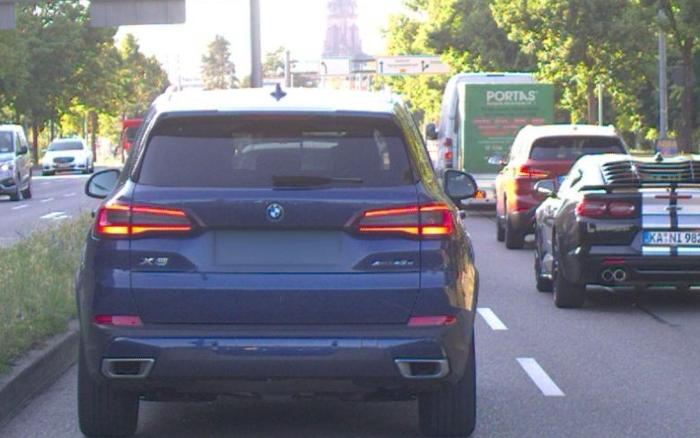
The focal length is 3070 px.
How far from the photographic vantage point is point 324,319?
14.0 meters

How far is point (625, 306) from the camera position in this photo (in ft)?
88.1

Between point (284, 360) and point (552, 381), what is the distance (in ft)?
17.7

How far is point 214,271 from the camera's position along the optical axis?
13984 millimetres

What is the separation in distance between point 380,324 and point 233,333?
2.19 ft

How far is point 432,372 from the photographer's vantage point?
13954mm

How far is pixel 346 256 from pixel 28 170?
58769 mm

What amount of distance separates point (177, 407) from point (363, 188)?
1.59 m

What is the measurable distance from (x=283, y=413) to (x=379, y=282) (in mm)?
890

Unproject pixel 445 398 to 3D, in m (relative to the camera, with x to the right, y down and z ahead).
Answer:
(0.44, 0.81, 14.04)

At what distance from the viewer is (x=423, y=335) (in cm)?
1405

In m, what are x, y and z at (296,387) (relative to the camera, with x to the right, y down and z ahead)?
(-0.24, 0.76, 13.94)

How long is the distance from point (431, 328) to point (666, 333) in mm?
9870

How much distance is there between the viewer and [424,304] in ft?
46.0

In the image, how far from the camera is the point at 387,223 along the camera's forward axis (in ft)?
46.0

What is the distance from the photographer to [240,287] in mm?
13945

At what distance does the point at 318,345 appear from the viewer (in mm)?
13948

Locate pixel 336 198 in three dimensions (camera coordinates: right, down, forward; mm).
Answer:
(-58, -91, 14042)
